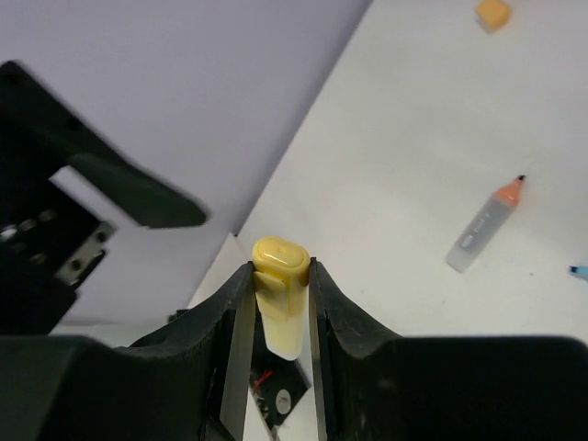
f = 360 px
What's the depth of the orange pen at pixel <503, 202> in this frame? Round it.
~13 in.
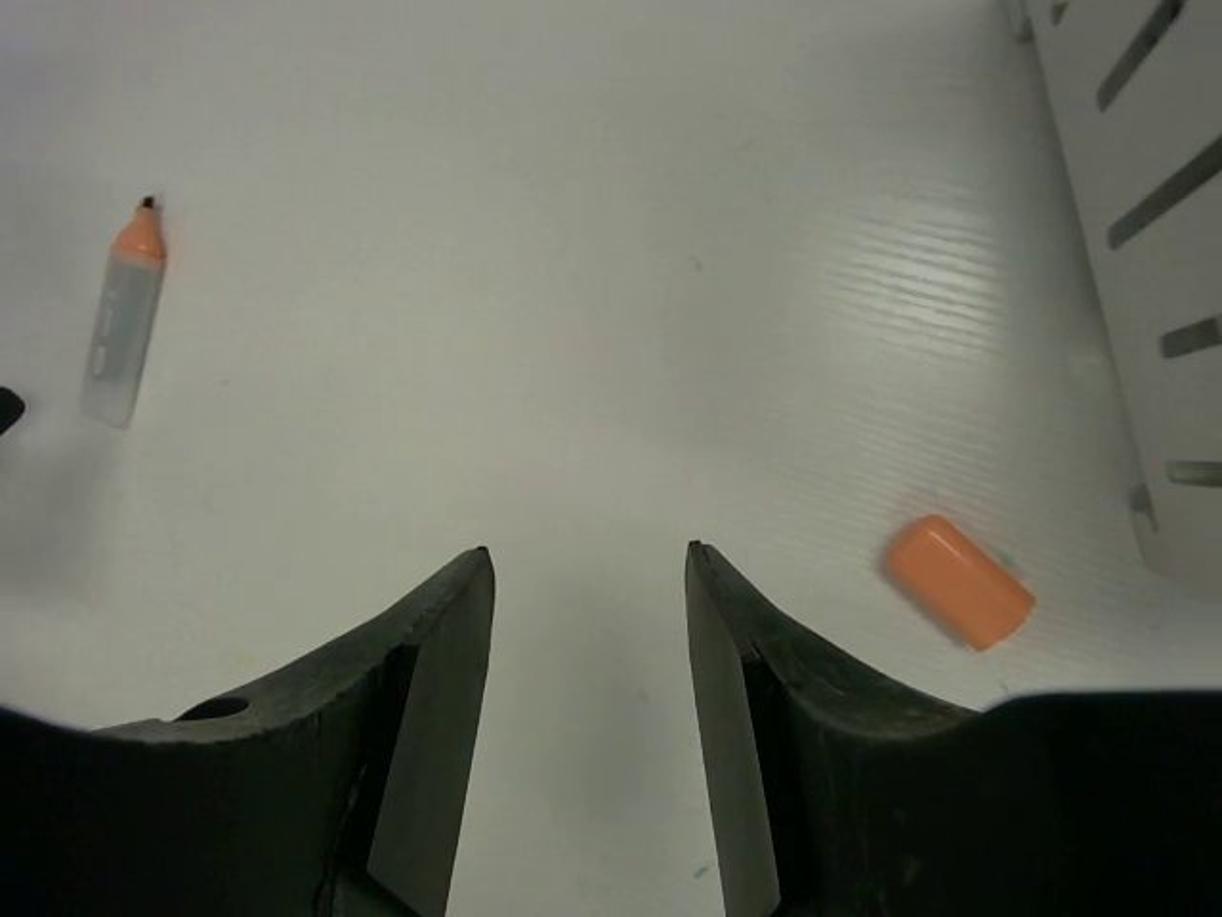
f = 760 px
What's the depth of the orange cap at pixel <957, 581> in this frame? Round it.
~9 in.
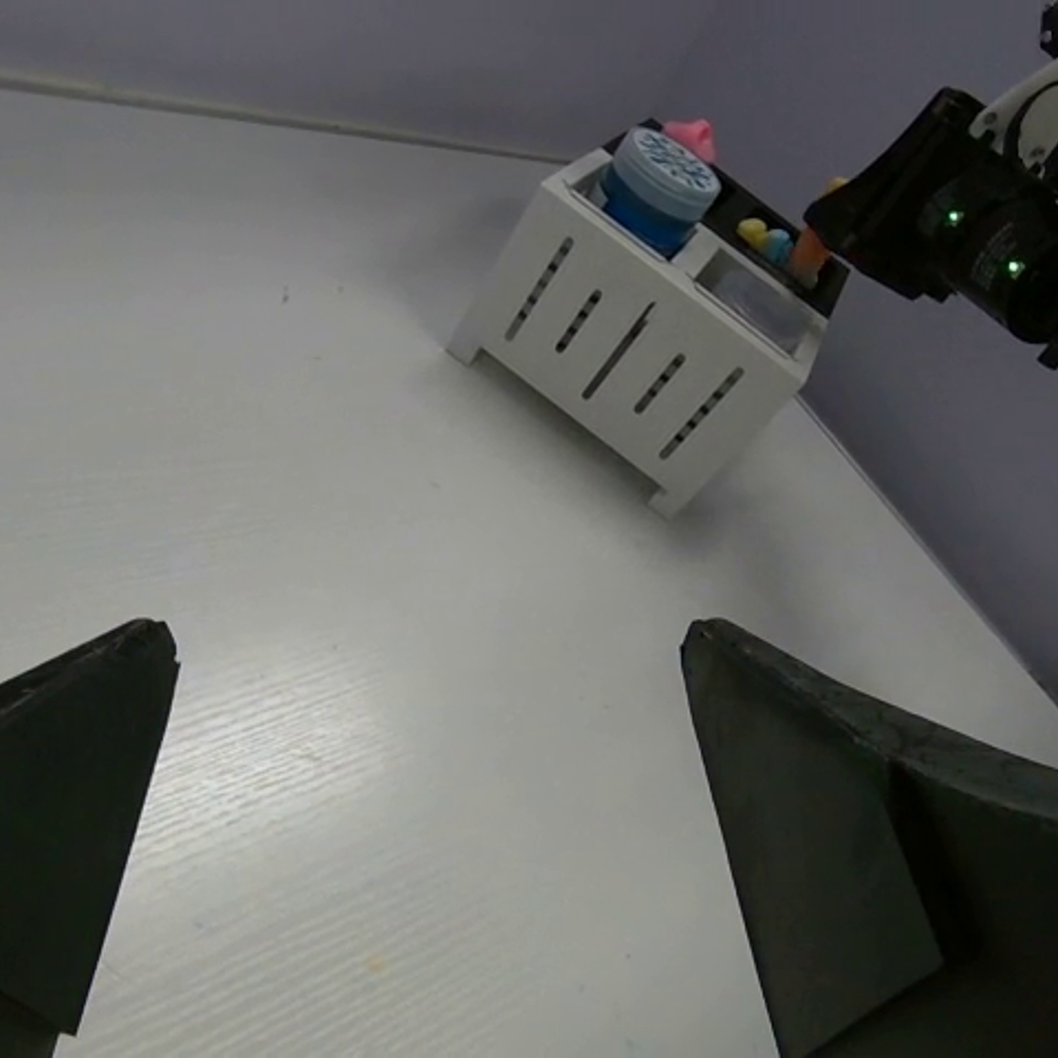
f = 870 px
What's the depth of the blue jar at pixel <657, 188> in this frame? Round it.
~19 in.
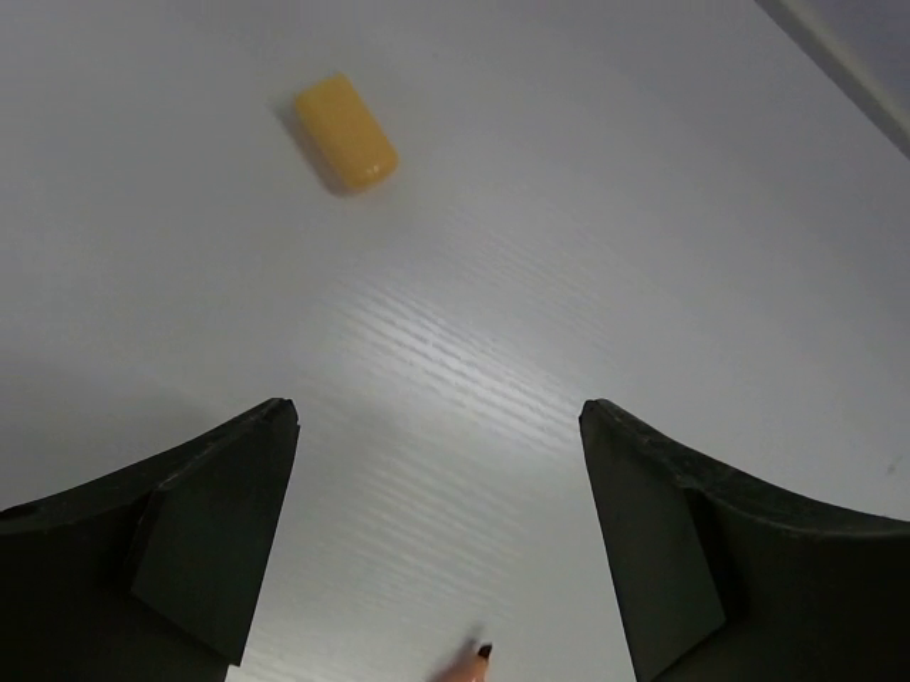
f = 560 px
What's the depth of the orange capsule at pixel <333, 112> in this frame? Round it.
~8 in.
